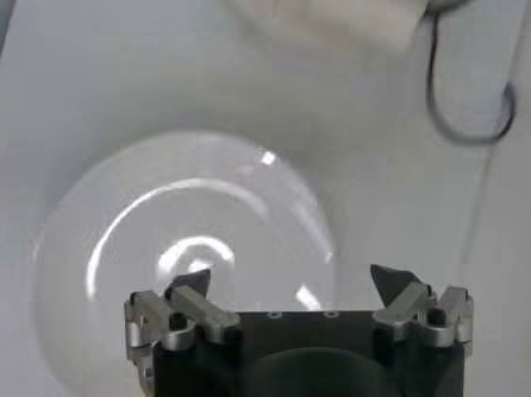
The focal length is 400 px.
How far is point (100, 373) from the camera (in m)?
0.394
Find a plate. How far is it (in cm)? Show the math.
Location: (197, 201)
Opposite edges: (34, 318), (310, 189)
Size in the image = sqrt((310 - 34)**2 + (318 - 189)**2) = 305 px
Real size ~ 30.6 cm
Distance = focal length * real size / size in the image = 400 * 30.6 / 305 = 40.1 cm
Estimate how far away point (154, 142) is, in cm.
39.2
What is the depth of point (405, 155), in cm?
52.4
